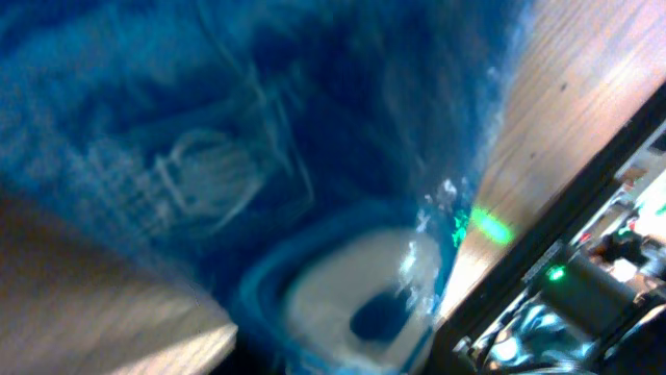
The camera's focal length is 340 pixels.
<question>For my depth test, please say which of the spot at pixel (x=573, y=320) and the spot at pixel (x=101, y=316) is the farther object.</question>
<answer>It would be the spot at pixel (x=573, y=320).</answer>
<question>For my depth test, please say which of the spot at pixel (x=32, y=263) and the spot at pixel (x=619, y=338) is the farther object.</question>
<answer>It would be the spot at pixel (x=619, y=338).</answer>
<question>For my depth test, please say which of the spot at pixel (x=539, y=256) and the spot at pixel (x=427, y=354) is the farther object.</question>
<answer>It would be the spot at pixel (x=539, y=256).</answer>
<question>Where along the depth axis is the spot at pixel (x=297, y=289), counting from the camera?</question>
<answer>Roughly 3.1 in.</answer>
